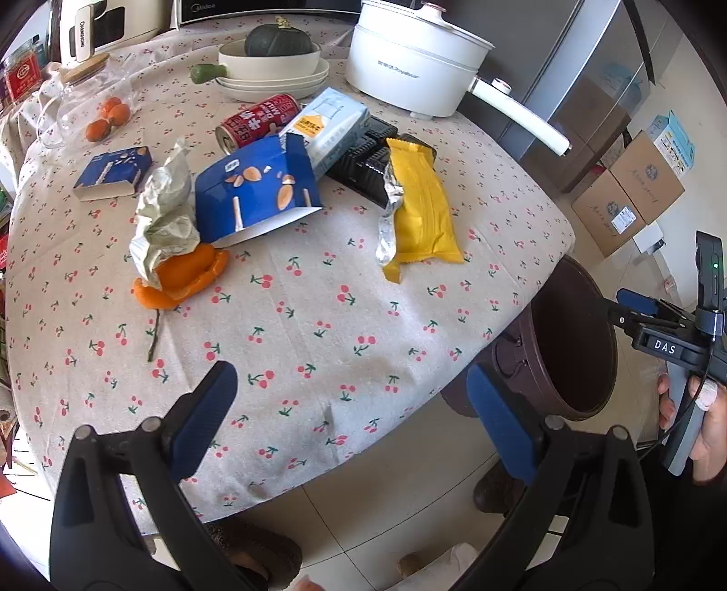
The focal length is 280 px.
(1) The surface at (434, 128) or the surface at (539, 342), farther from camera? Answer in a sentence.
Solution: I'd go with the surface at (539, 342).
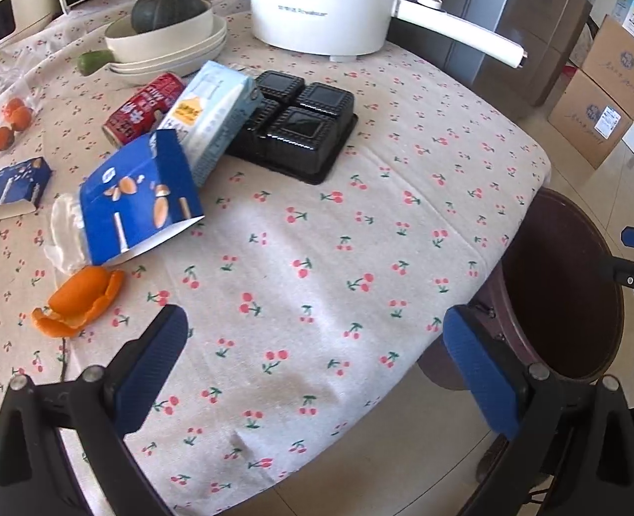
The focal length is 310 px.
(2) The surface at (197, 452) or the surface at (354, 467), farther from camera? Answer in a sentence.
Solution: I'd go with the surface at (354, 467).
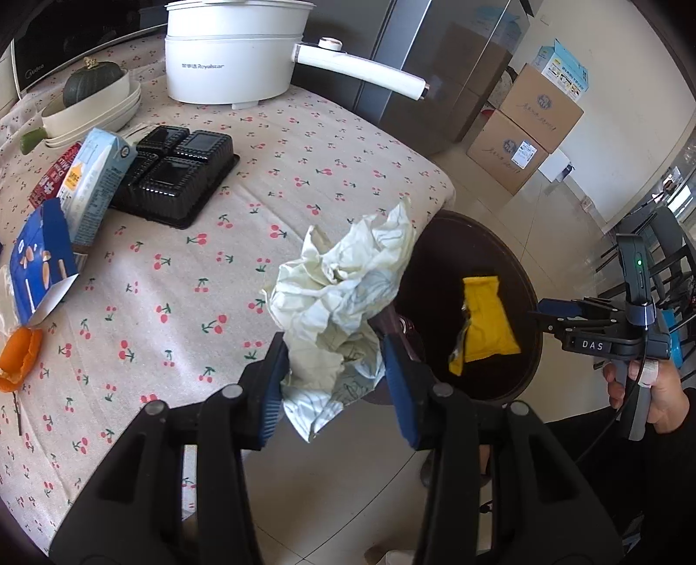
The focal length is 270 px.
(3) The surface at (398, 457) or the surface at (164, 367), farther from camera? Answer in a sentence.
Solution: I'd go with the surface at (398, 457).
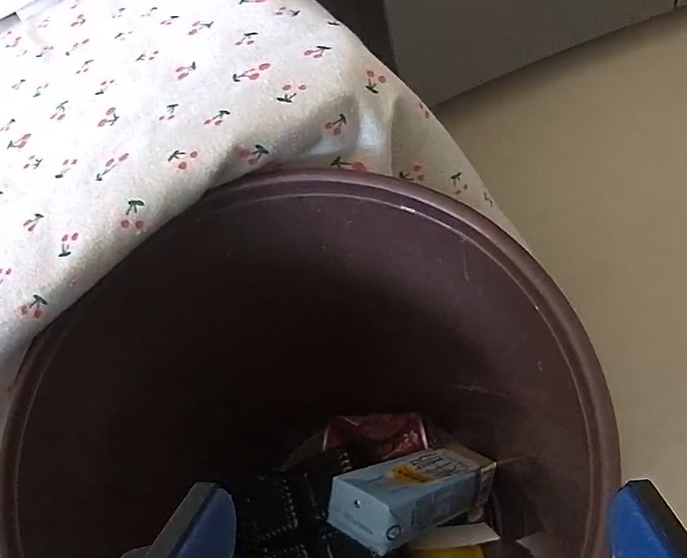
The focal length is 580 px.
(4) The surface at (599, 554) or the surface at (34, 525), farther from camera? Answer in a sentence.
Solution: I'd go with the surface at (34, 525).
